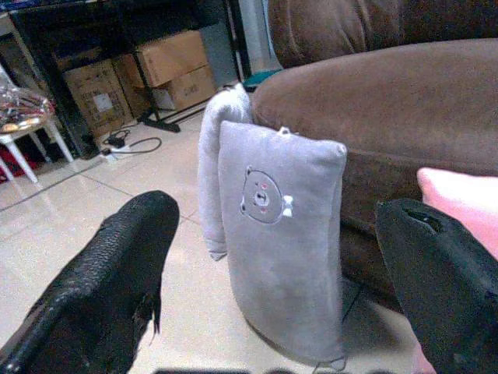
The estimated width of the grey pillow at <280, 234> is one hundred ninety-seven millimetres.
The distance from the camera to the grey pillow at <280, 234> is four hundred fifty-four millimetres.
